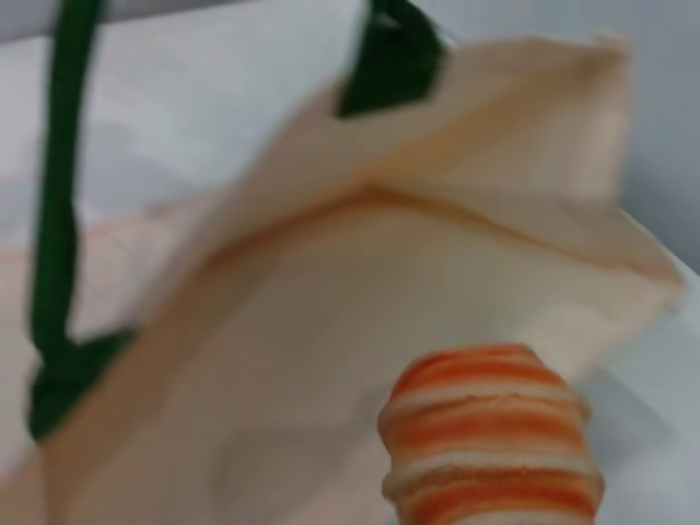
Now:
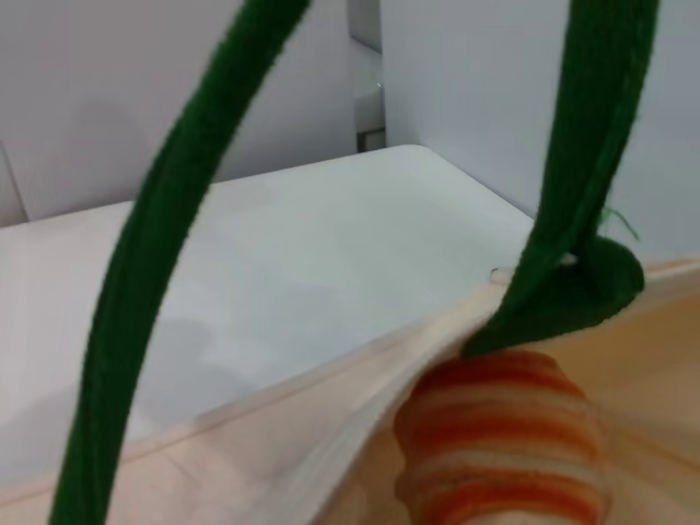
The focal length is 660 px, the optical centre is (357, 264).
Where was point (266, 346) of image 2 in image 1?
[231, 170]
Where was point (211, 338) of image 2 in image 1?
[181, 161]
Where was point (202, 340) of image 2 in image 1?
[173, 163]
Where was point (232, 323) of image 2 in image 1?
[201, 149]
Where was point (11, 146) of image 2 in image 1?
out of view
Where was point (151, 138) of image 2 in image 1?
out of view
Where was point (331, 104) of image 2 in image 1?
out of view
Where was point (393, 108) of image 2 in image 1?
out of view
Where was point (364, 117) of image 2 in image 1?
out of view
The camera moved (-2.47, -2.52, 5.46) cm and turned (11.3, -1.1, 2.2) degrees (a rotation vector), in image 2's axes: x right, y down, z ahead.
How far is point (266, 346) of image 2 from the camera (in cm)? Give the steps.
Same point in image 1: (231, 170)
Lens distortion: small
With the camera's turn undone = (231, 170) rotated by (-11.3, 1.1, -2.2) degrees = (244, 306)
Parallax in y = 306 - 346 = -40 px
Pixels from centre = 306 - 264 = 42 px
Depth = (focal length * move down - pixels from centre * move ahead) / parallax = (660 * (-2.52) - 42 * 5.46) / (-40) = (-1663.2 - 229.32) / (-40) = -1892.52 / (-40) = 47.3 cm
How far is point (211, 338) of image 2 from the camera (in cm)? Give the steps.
Same point in image 1: (181, 161)
Lens distortion: small
With the camera's turn undone = (181, 161) rotated by (-11.3, 1.1, -2.2) degrees = (195, 299)
Parallax in y = 299 - 338 = -39 px
Pixels from centre = 299 - 264 = 35 px
Depth = (focal length * move down - pixels from centre * move ahead) / parallax = (660 * (-2.52) - 35 * 5.46) / (-39) = (-1663.2 - 191.1) / (-39) = -1854.3 / (-39) = 47.5 cm
